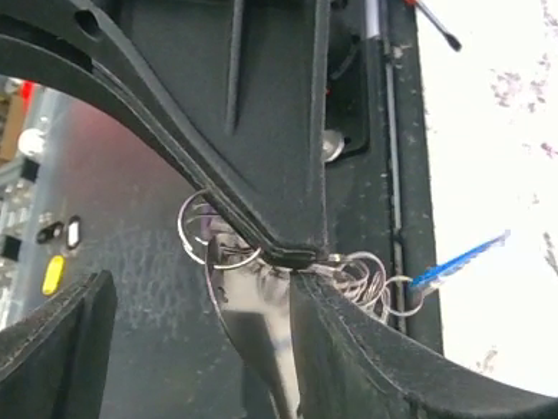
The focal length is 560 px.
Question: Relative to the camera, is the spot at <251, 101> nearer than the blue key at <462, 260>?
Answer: yes

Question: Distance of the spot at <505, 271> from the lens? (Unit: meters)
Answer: ~0.357 m

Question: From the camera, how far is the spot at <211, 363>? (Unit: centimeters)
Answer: ~45.9 cm

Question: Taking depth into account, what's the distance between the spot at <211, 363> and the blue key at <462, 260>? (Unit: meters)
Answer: ~0.214 m

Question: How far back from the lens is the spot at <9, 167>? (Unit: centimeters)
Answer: ~77.0 cm

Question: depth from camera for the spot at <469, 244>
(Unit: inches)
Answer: ~14.8 in

